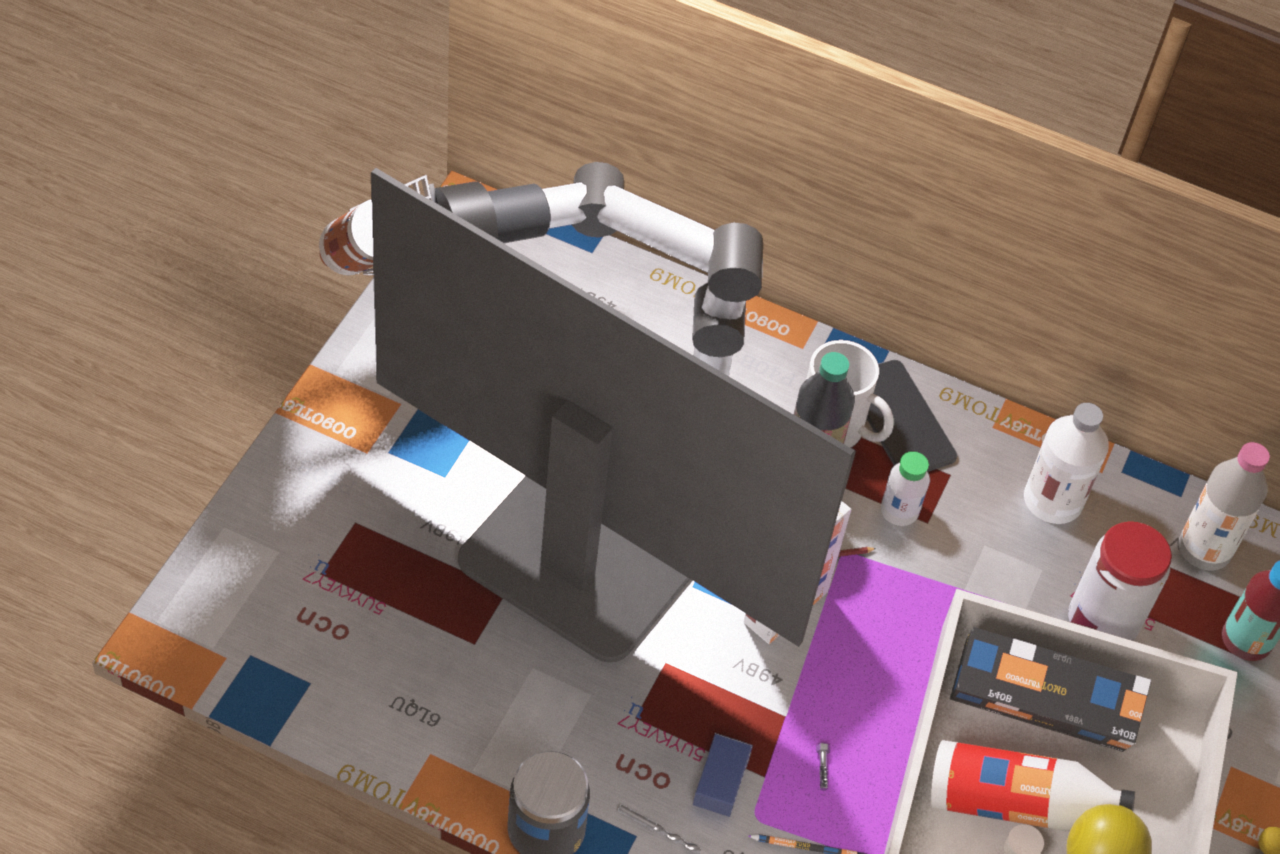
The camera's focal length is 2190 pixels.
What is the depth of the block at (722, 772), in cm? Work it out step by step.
True size ≈ 7.6 cm
Opposite edges: (711, 810), (733, 739)
Size in the image = sqrt((733 - 711)^2 + (810 - 739)^2) = 74 px
Depth = focal length * true size / size in the image = 2190 * 7.6 / 74 = 224.9 cm
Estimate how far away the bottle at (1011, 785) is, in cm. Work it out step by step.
True size ≈ 19.7 cm
Opposite edges: (933, 773), (1133, 806)
Size in the image = sqrt((1133 - 933)^2 + (806 - 773)^2) = 203 px
Depth = focal length * true size / size in the image = 2190 * 19.7 / 203 = 212.5 cm
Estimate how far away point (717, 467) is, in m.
2.074
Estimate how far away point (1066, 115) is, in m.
4.138
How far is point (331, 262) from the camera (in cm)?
227.9
